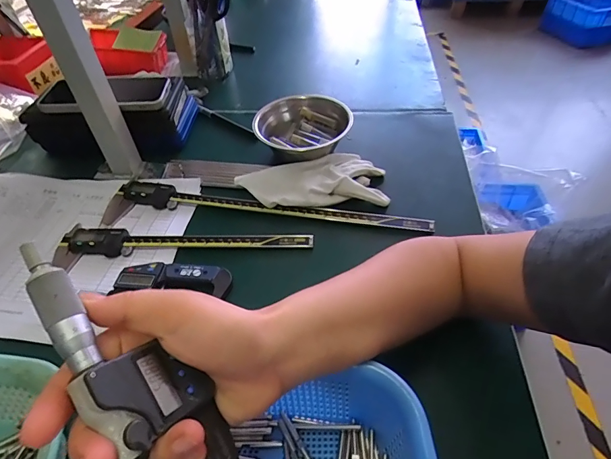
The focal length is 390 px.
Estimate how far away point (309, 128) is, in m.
0.517
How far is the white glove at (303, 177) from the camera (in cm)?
49.0
